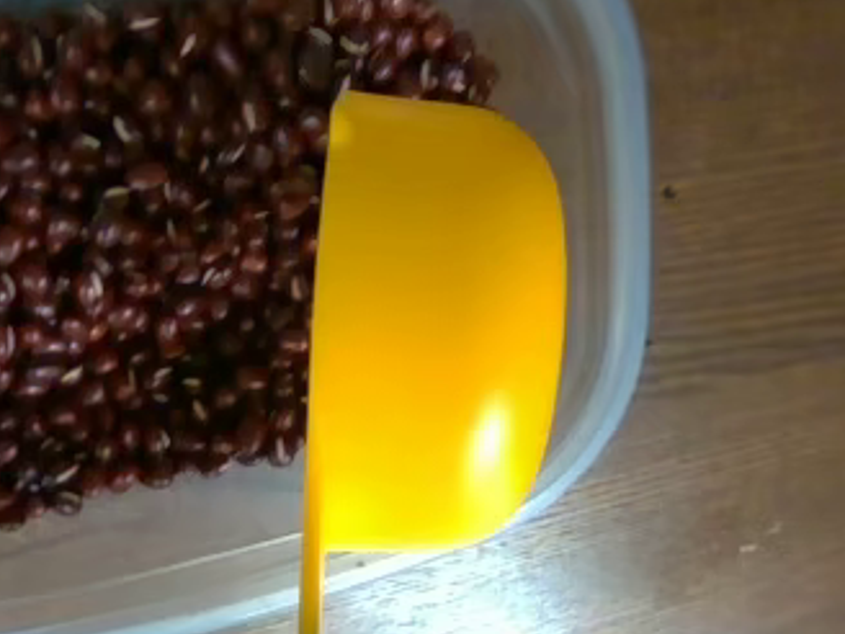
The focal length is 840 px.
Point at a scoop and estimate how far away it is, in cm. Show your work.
Location: (441, 217)
Edge pixels: (310, 396), (552, 411)
Apparent span = sqrt((552 - 310)^2 + (411 - 396)^2) = 242 px
True span: about 3.0 cm
Depth = focal length * true span / apparent span = 840 * 3.0 / 242 = 10.4 cm
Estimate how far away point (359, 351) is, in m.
0.096
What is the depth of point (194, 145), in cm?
15.6
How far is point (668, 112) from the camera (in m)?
0.226
